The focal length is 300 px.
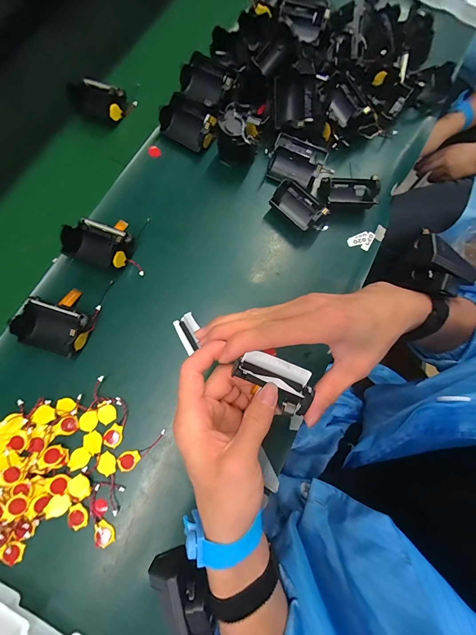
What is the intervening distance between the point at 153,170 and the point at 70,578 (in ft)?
1.600

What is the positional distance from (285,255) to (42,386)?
0.339 meters

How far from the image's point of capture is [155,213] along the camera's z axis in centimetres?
40.6

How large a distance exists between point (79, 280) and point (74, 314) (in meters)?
0.060

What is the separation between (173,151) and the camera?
0.430m

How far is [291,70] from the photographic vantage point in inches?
15.29

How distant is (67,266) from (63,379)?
0.456 ft

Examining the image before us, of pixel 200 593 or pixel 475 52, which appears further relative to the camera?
pixel 475 52

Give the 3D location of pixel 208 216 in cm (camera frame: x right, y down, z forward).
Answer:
(-4.1, -13.9, 41.2)

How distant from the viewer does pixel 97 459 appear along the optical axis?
329 millimetres

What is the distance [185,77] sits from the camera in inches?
17.02

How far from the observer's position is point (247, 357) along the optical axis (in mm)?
242

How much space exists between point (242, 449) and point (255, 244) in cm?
28.1

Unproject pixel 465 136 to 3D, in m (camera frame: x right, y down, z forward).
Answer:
(0.489, -0.391, 0.647)

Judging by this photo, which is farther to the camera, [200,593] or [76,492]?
[76,492]

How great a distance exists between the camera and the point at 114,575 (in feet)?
1.016

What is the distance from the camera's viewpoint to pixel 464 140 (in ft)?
2.135

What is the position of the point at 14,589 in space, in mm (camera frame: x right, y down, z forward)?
(-222, 269, 298)

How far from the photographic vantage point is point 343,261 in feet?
1.340

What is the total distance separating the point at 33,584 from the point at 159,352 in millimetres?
259

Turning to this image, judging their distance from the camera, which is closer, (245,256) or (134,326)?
(134,326)

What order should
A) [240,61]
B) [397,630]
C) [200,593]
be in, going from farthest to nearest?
1. [240,61]
2. [200,593]
3. [397,630]

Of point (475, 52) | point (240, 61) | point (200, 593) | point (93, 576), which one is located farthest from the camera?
point (475, 52)
